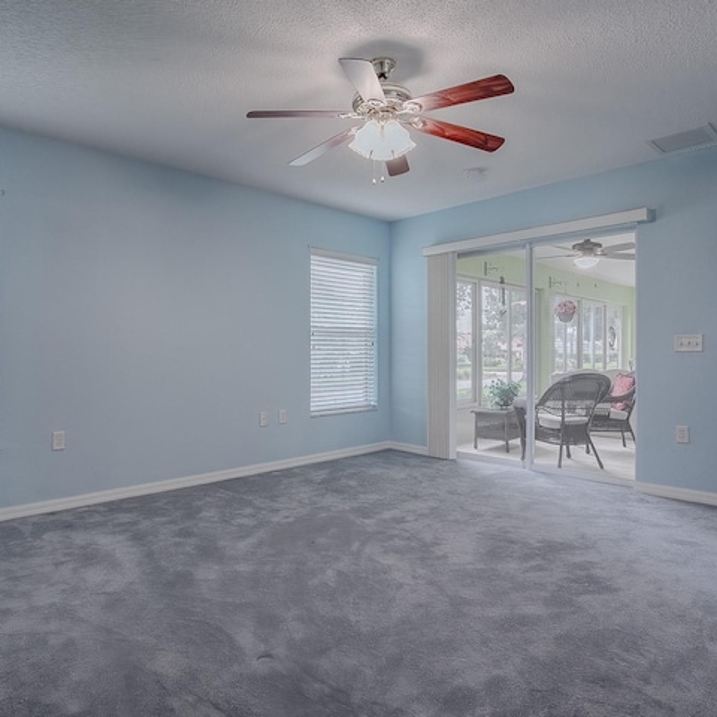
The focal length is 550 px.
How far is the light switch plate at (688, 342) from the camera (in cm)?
392.0
